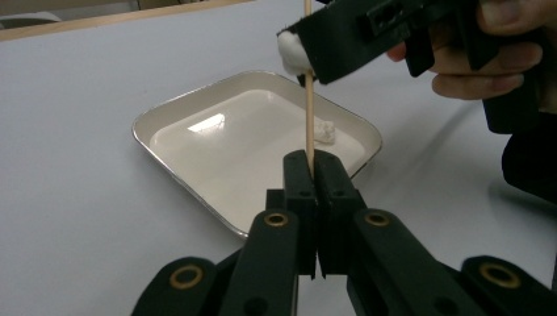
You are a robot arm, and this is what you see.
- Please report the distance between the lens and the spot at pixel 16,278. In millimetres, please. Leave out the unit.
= 139
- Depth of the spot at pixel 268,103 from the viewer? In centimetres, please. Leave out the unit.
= 27.4
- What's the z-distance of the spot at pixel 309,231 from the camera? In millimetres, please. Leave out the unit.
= 78
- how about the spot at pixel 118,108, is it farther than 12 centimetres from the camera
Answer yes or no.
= yes
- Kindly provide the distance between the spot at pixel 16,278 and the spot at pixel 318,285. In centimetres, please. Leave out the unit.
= 15.1
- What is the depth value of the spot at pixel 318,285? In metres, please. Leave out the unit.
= 0.154
